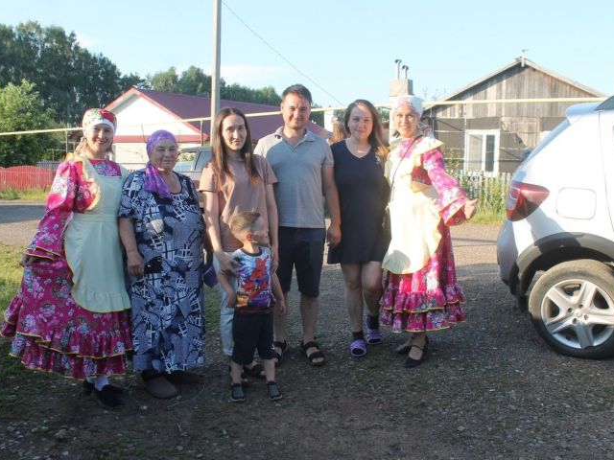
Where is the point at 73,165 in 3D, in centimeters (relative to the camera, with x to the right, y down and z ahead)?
(-141, -39, 375)

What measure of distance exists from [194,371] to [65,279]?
1.21m

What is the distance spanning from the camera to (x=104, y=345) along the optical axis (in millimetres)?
3780

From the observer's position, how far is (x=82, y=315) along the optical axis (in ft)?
12.2

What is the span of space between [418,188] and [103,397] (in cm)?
248

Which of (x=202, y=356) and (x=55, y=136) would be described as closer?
(x=202, y=356)

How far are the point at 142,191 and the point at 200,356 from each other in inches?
44.7

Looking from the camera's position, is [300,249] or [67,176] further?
[300,249]

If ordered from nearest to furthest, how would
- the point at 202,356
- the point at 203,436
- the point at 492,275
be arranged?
the point at 203,436 → the point at 202,356 → the point at 492,275

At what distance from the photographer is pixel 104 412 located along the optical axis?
381 cm

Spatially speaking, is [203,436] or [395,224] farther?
[395,224]

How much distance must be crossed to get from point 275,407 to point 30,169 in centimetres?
2293

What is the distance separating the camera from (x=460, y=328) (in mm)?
5285

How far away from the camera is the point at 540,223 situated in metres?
4.47

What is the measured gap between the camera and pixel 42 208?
17.8 meters

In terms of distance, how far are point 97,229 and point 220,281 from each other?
0.81 m

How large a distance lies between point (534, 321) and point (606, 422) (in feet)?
3.81

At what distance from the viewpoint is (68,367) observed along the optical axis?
3.75 metres

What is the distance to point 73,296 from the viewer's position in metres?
3.73

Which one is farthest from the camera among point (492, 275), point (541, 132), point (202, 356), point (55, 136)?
point (55, 136)

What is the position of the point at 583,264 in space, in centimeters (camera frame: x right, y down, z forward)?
(197, 25, 436)

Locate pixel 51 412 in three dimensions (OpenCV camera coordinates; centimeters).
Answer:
(-158, 113, 384)

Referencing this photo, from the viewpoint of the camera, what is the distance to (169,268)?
154 inches
